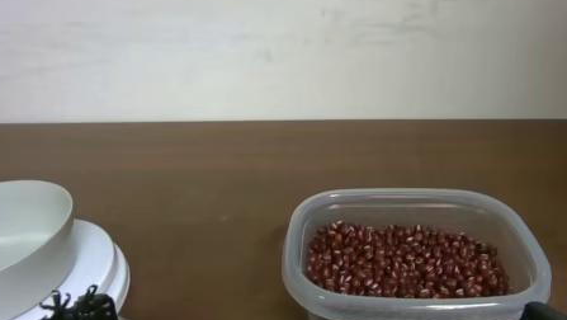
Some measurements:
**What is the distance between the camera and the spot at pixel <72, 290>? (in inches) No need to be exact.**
12 in

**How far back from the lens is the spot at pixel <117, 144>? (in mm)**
596 mm

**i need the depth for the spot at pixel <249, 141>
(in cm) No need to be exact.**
58 cm

